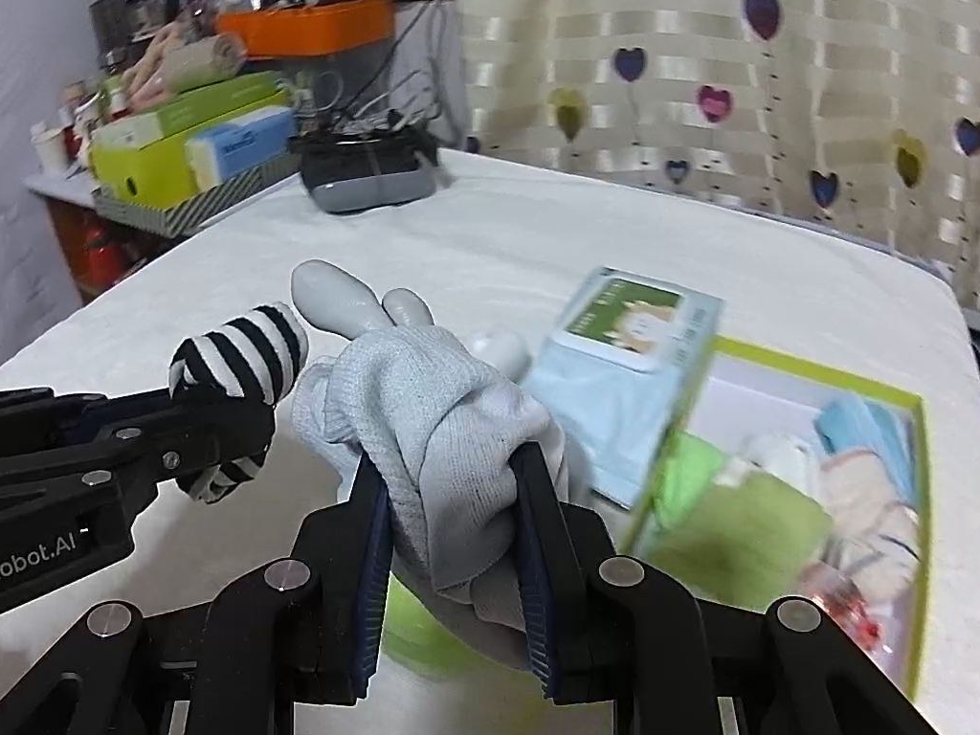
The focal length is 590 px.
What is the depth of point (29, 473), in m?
0.101
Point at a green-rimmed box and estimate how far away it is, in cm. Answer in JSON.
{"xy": [919, 466], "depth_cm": 24.4}
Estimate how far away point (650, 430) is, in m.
0.269
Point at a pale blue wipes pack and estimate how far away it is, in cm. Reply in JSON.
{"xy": [627, 370], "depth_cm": 28.2}
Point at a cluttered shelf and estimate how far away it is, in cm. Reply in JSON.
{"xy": [191, 150], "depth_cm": 68.1}
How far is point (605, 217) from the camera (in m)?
0.563
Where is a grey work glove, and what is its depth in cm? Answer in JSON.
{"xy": [440, 428], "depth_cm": 10.8}
